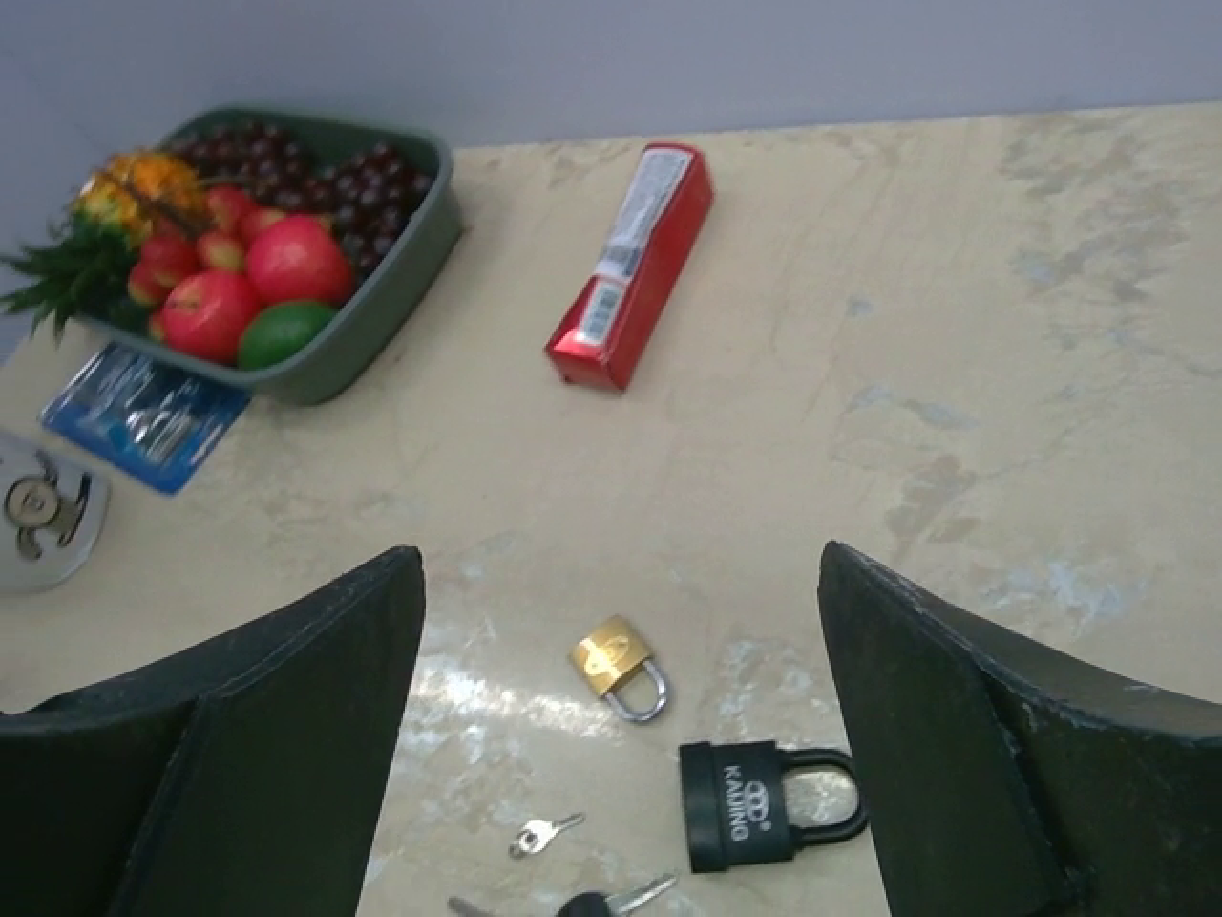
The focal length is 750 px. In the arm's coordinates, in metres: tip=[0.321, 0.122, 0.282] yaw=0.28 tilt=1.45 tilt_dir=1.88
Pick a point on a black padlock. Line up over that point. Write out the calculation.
Black padlock: pixel (736, 816)
Where the gripper would land: (762, 780)
Error right in the picture ~ -0.014 m
Error up in the picture ~ -0.015 m
Picture right, in the arm's axes = (cos(yaw), sin(yaw)) = (cos(0.28), sin(0.28)) = (0.961, 0.276)
Picture up, in the arm's axes = (-sin(yaw), cos(yaw)) = (-0.276, 0.961)
Move = error right * picture right + error up * picture up = -0.014 * (0.961, 0.276) + (-0.015) * (-0.276, 0.961) = (-0.009, -0.018) m
Goal = tip + move = (0.321, 0.122) + (-0.009, -0.018) = (0.312, 0.104) m
Length of the move = sqrt((-0.009)**2 + (-0.018)**2) = 0.02012 m
Lined up already (within 0.02 m)? 0.02012 >= 0.02, so no
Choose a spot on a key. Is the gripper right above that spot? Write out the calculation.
Key: pixel (537, 831)
Where the gripper would land: (762, 780)
Error right in the picture ~ -0.119 m
Error up in the picture ~ -0.016 m
Picture right, in the arm's axes = (cos(yaw), sin(yaw)) = (cos(0.28), sin(0.28)) = (0.961, 0.276)
Picture up, in the arm's axes = (-sin(yaw), cos(yaw)) = (-0.276, 0.961)
Move = error right * picture right + error up * picture up = -0.119 * (0.961, 0.276) + (-0.016) * (-0.276, 0.961) = (-0.110, -0.048) m
Goal = tip + move = (0.321, 0.122) + (-0.110, -0.048) = (0.211, 0.074) m
Length of the move = sqrt((-0.110)**2 + (-0.048)**2) = 0.120 m
Lined up (within 0.02 m)? 0.120 >= 0.02, so no
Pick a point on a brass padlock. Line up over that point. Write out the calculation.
Brass padlock: pixel (613, 654)
Where the gripper would land: (762, 780)
Error right in the picture ~ -0.075 m
Error up in the picture ~ 0.069 m
Picture right, in the arm's axes = (cos(yaw), sin(yaw)) = (cos(0.28), sin(0.28)) = (0.961, 0.276)
Picture up, in the arm's axes = (-sin(yaw), cos(yaw)) = (-0.276, 0.961)
Move = error right * picture right + error up * picture up = -0.075 * (0.961, 0.276) + 0.069 * (-0.276, 0.961) = (-0.091, 0.046) m
Goal = tip + move = (0.321, 0.122) + (-0.091, 0.046) = (0.230, 0.168) m
Length of the move = sqrt((-0.091)**2 + 0.046**2) = 0.102 m
Lined up already (within 0.02 m)? 0.102 >= 0.02, so no
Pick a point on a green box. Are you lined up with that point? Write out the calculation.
Green box: pixel (329, 363)
Where the gripper would land: (762, 780)
Error right in the picture ~ -0.272 m
Error up in the picture ~ 0.283 m
Picture right, in the arm's axes = (cos(yaw), sin(yaw)) = (cos(0.28), sin(0.28)) = (0.961, 0.276)
Picture up, in the arm's axes = (-sin(yaw), cos(yaw)) = (-0.276, 0.961)
Move = error right * picture right + error up * picture up = -0.272 * (0.961, 0.276) + 0.283 * (-0.276, 0.961) = (-0.340, 0.197) m
Goal = tip + move = (0.321, 0.122) + (-0.340, 0.197) = (-0.019, 0.319) m
Length of the move = sqrt((-0.340)**2 + 0.197**2) = 0.393 m
Lined up (within 0.02 m)? 0.393 >= 0.02, so no
